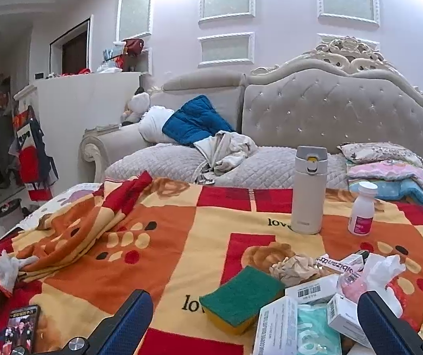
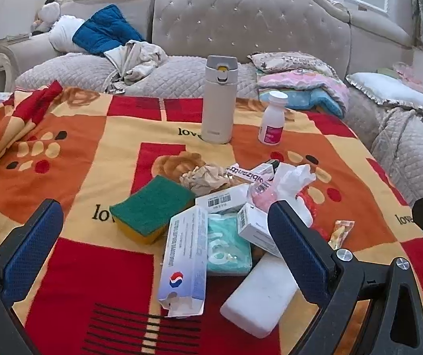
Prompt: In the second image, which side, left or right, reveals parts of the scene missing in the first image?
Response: right

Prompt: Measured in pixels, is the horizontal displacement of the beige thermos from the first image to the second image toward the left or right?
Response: left

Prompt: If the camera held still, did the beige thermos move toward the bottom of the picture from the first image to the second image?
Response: no

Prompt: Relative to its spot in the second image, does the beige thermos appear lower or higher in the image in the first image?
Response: lower

